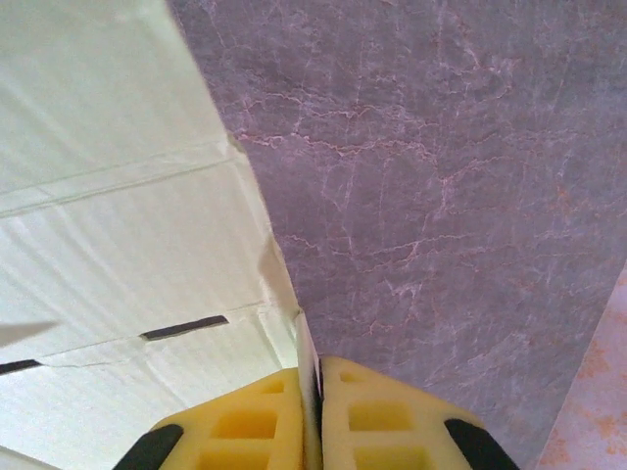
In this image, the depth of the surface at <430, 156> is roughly 234 mm.
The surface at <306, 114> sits 183 mm from the camera.
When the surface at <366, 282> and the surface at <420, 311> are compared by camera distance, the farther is the surface at <420, 311>.
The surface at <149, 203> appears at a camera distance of 129 mm.
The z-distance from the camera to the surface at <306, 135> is 186 mm.
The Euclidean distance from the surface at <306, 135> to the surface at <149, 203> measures 86 mm.
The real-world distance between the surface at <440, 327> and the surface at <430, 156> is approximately 131 mm.
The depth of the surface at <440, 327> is 288 mm.
